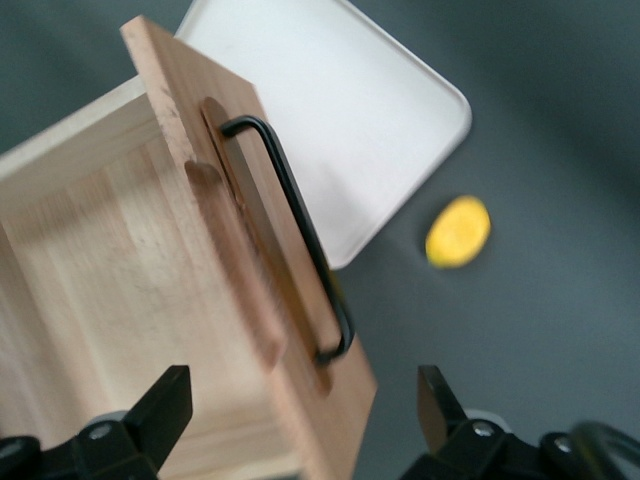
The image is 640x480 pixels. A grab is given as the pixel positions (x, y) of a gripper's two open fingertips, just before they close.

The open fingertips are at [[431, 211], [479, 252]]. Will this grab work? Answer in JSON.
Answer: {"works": true}

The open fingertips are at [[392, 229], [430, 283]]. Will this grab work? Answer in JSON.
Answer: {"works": false, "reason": "misses"}

